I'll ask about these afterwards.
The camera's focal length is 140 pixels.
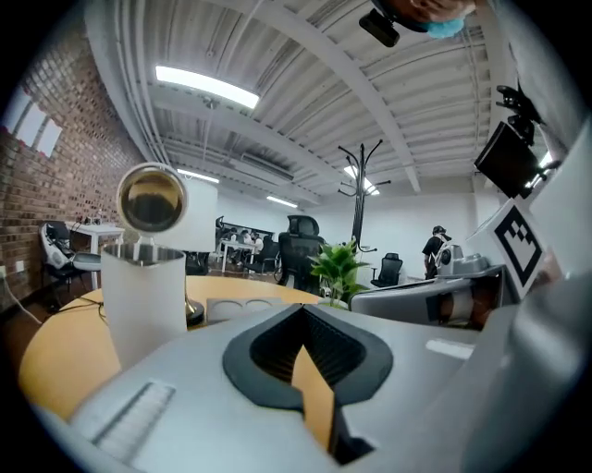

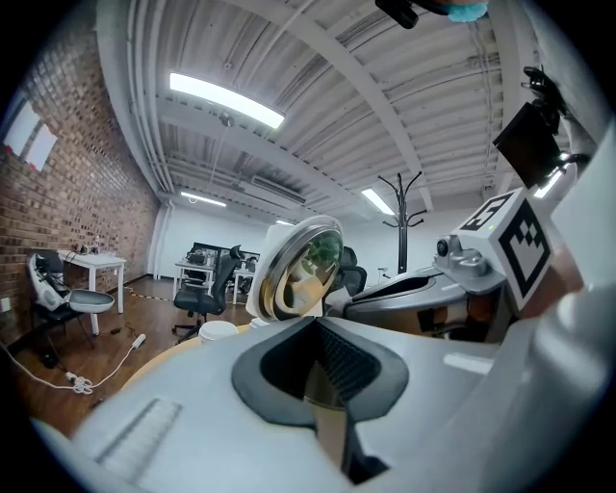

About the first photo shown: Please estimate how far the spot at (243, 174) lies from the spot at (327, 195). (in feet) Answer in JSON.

{"result_ft": 9.4}

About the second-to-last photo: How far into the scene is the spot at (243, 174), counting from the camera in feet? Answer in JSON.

{"result_ft": 11.7}

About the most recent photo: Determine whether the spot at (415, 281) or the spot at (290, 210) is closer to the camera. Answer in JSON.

{"result": "spot at (415, 281)"}

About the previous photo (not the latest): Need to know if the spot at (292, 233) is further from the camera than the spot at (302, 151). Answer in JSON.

{"result": false}

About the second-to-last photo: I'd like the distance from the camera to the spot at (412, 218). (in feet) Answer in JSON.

{"result_ft": 9.2}

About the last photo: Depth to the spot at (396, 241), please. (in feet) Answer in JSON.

{"result_ft": 11.5}

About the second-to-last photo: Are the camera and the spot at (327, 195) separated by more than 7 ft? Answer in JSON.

{"result": true}

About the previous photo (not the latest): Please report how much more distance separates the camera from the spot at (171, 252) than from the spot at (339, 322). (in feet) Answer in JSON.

{"result_ft": 0.4}

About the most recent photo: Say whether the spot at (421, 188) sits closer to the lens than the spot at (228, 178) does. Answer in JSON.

{"result": true}

